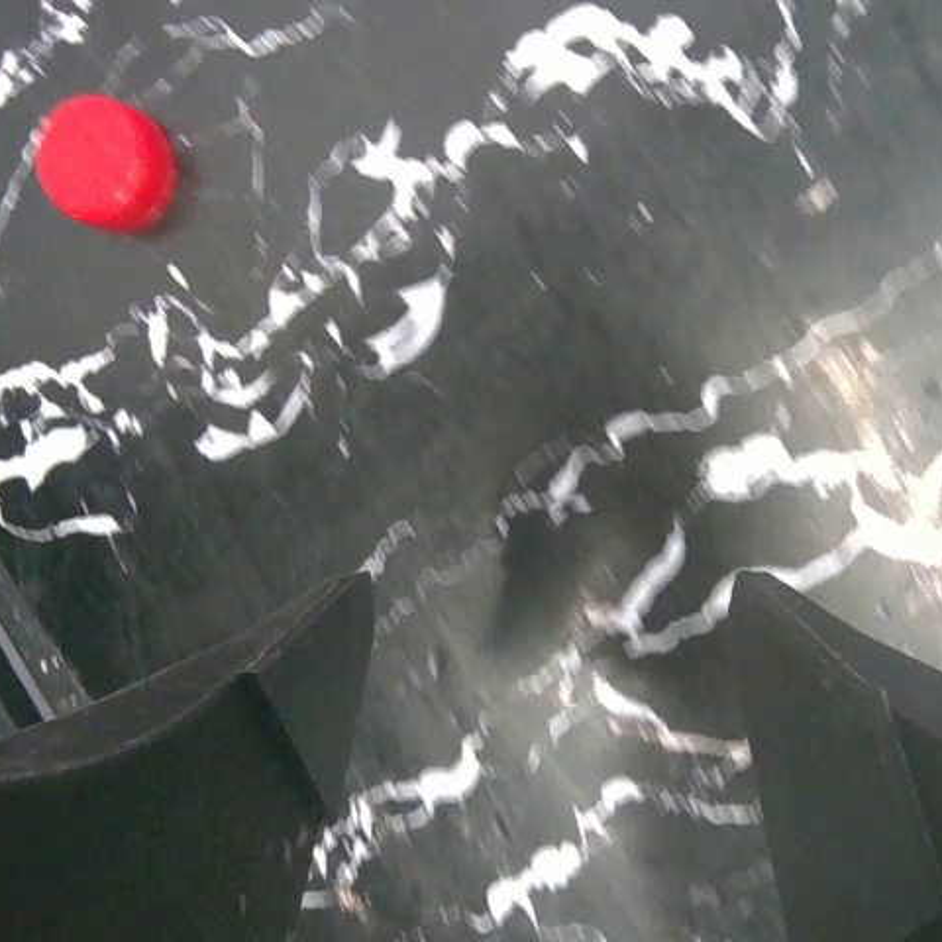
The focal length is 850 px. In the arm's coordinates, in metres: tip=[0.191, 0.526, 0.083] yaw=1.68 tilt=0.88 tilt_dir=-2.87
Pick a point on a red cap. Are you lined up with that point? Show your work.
Red cap: pixel (104, 165)
Spot straight below the gripper: (595, 554)
Gap right in the image ≈ -0.122 m
Gap up in the image ≈ 0.097 m
Image right, in the arm's axes = (cos(yaw), sin(yaw)) = (cos(1.68), sin(1.68)) = (-0.109, 0.994)
Image up, in the arm's axes = (-sin(yaw), cos(yaw)) = (-0.994, -0.109)
Move = gap right × image right + gap up × image up = -0.122 × (-0.109, 0.994) + 0.097 × (-0.994, -0.109) = (-0.083, -0.132) m
Goal = tip + move = (0.191, 0.526) + (-0.083, -0.132) = (0.108, 0.394) m
Length of the move = √((-0.083)² + (-0.132)²) = 0.156 m
Lined up (within 0.02 m)? 0.156 ≥ 0.02, so no
